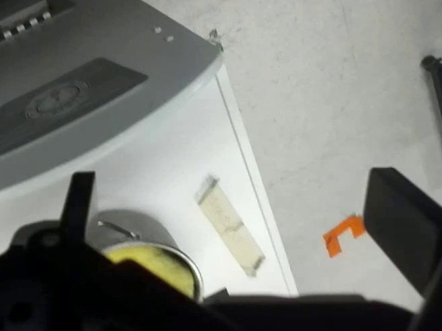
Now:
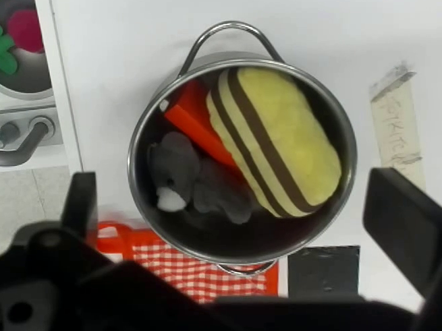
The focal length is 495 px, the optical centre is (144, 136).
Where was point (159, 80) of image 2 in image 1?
hidden
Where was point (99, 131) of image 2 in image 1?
hidden
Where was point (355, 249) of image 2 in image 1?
[223, 290]
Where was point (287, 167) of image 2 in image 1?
hidden
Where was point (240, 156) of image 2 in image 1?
hidden
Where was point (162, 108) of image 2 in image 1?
hidden
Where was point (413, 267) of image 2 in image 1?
on the gripper
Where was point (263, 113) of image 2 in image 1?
hidden
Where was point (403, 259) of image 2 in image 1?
on the gripper
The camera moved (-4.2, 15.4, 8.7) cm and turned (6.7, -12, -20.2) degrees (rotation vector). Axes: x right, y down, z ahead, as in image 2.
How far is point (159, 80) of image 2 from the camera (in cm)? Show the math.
Match in image 1: hidden, so can't triangulate
Depth by eye ≈ 31.2 cm
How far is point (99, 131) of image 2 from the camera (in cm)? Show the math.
Match in image 1: hidden, so can't triangulate
Depth by eye ≈ 32.6 cm
